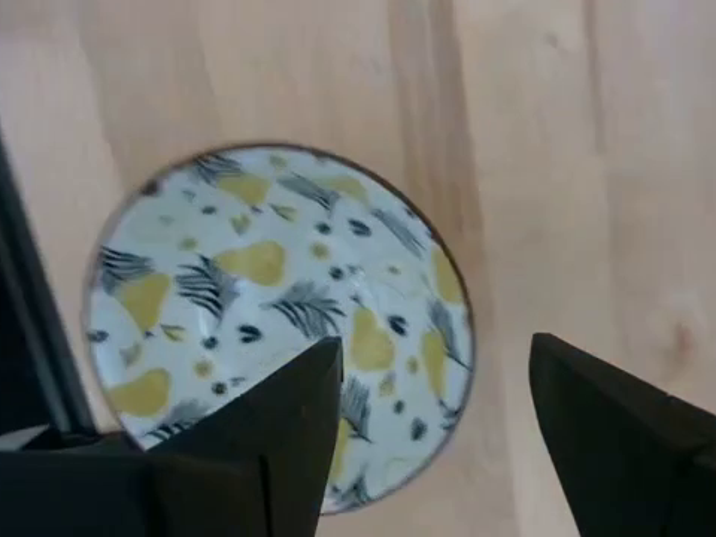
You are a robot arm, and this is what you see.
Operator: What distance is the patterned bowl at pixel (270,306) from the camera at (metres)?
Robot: 0.188 metres
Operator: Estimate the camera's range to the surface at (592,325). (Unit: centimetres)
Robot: 18.4 centimetres
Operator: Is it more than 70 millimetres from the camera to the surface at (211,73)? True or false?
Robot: True
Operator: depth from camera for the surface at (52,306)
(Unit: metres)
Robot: 0.200 metres
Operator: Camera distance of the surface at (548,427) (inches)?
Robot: 3.6 inches
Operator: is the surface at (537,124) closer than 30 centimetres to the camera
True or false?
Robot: True
